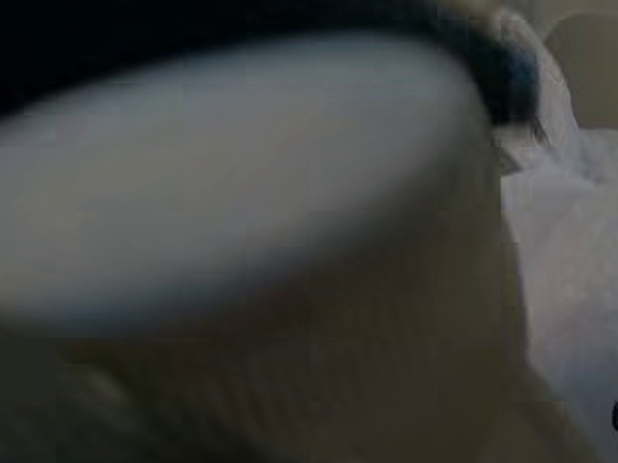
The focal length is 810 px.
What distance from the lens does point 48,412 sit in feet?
0.216

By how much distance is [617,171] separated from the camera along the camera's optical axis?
38.7 centimetres

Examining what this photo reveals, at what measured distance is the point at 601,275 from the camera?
0.325 m

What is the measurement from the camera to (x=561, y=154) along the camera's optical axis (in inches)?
15.87

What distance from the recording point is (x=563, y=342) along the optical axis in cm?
31.0

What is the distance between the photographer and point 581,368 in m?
0.304

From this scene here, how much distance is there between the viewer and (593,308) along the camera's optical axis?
31.5 cm

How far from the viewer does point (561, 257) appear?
34.2cm

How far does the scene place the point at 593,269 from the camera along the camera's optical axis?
32.9 cm

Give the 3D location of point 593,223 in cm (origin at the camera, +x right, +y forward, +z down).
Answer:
(12.4, 35.2, -0.3)
